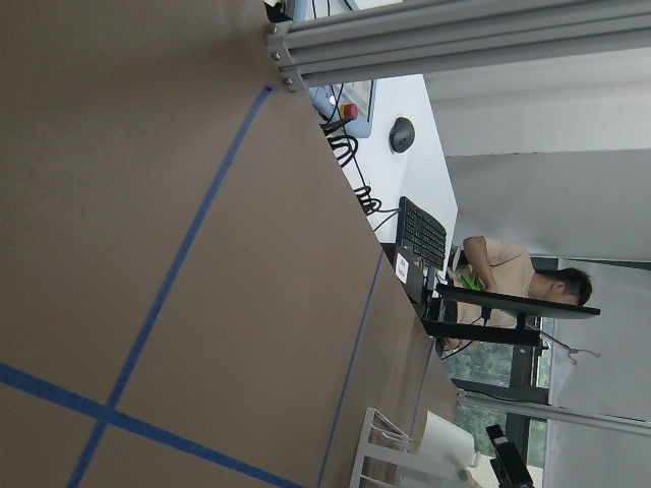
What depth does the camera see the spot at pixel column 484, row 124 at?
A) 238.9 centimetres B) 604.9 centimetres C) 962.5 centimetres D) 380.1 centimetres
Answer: A
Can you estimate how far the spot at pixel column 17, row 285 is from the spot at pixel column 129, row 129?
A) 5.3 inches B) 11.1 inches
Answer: A
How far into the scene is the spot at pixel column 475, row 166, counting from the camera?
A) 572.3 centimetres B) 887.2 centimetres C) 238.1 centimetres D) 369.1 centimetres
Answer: C
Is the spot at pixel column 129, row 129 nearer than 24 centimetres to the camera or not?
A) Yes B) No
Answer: B
